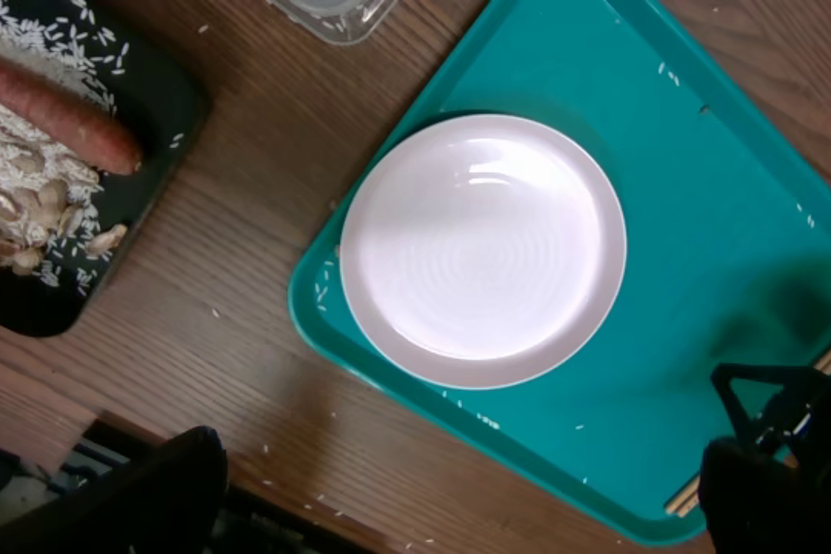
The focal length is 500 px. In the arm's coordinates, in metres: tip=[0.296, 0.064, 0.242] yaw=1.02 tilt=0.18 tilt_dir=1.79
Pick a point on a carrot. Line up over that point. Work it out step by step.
Carrot: at (65, 116)
Where the gripper would land: (416, 208)
Offset right in the picture ≈ -0.183 m
Offset up in the picture ≈ 0.058 m
Picture right, in the arm's axes = (cos(yaw), sin(yaw)) = (cos(1.02), sin(1.02)) = (0.523, 0.852)
Picture up, in the arm's axes = (-sin(yaw), cos(yaw)) = (-0.852, 0.523)
Move = offset right · picture right + offset up · picture up = -0.183 · (0.523, 0.852) + 0.058 · (-0.852, 0.523) = (-0.145, -0.126) m
Target = tip + move = (0.296, 0.064) + (-0.145, -0.126) = (0.151, -0.062) m
Length of the move = √((-0.145)² + (-0.126)²) = 0.192 m
Lined up already (within 0.02 m)? 0.192 ≥ 0.02, so no
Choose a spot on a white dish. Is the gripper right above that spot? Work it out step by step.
White dish: at (485, 237)
Where the gripper would land: (416, 208)
Offset right in the picture ≈ 0.045 m
Offset up in the picture ≈ -0.020 m
Picture right, in the arm's axes = (cos(yaw), sin(yaw)) = (cos(1.02), sin(1.02)) = (0.523, 0.852)
Picture up, in the arm's axes = (-sin(yaw), cos(yaw)) = (-0.852, 0.523)
Move = offset right · picture right + offset up · picture up = 0.045 · (0.523, 0.852) + (-0.020) · (-0.852, 0.523) = (0.041, 0.028) m
Target = tip + move = (0.296, 0.064) + (0.041, 0.028) = (0.337, 0.092) m
Length of the move = √(0.041² + 0.028²) = 0.050 m
Lined up (within 0.02 m)? 0.050 ≥ 0.02, so no
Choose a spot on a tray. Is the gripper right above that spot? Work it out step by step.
Tray: at (759, 266)
Where the gripper would land: (416, 208)
Offset right in the picture ≈ 0.254 m
Offset up in the picture ≈ -0.048 m
Picture right, in the arm's axes = (cos(yaw), sin(yaw)) = (cos(1.02), sin(1.02)) = (0.523, 0.852)
Picture up, in the arm's axes = (-sin(yaw), cos(yaw)) = (-0.852, 0.523)
Move = offset right · picture right + offset up · picture up = 0.254 · (0.523, 0.852) + (-0.048) · (-0.852, 0.523) = (0.174, 0.191) m
Target = tip + move = (0.296, 0.064) + (0.174, 0.191) = (0.470, 0.255) m
Length of the move = √(0.174² + 0.191²) = 0.258 m
Lined up (within 0.02 m)? 0.258 ≥ 0.02, so no
